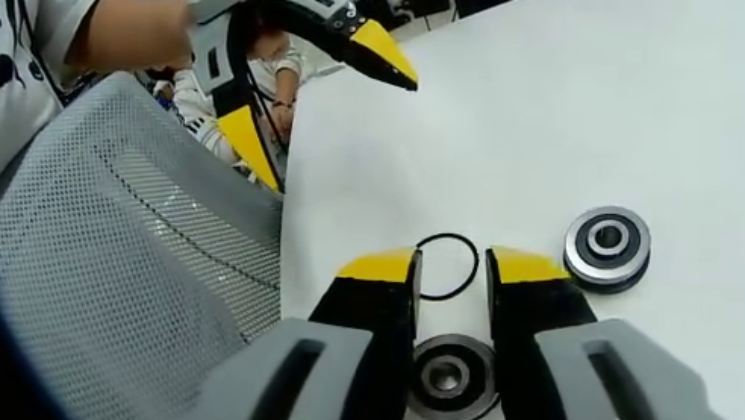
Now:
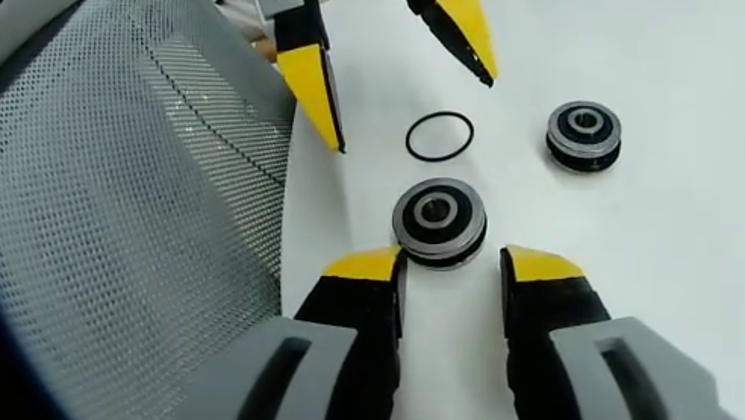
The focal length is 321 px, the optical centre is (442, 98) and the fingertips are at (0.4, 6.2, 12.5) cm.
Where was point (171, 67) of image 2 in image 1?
[150, 194]
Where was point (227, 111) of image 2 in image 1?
[214, 238]
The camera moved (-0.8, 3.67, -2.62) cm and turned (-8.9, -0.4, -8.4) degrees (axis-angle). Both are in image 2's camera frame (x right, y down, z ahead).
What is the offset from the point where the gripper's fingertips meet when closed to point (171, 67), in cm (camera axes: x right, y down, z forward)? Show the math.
Match in image 1: (150, 194)
Lens distortion: too large to triangulate
Depth ~ 16.4 cm
Right of the camera ~ -18.9 cm
Down from the camera ~ -2.1 cm
Offset = (right, down, depth) - fingertips = (-18.9, -2.1, 16.4) - (0.4, 6.2, 12.5) = (-19.3, -8.3, 3.9) cm
Would the fingertips close on that exact spot? no
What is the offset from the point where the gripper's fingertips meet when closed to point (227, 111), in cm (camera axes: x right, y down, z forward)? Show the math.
Match in image 1: (214, 238)
Lens distortion: too large to triangulate
Depth ~ 20.2 cm
Right of the camera ~ -16.1 cm
Down from the camera ~ 1.0 cm
Offset = (right, down, depth) - fingertips = (-16.1, 1.0, 20.2) - (0.4, 6.2, 12.5) = (-16.5, -5.2, 7.7) cm
Would the fingertips close on that exact spot? no
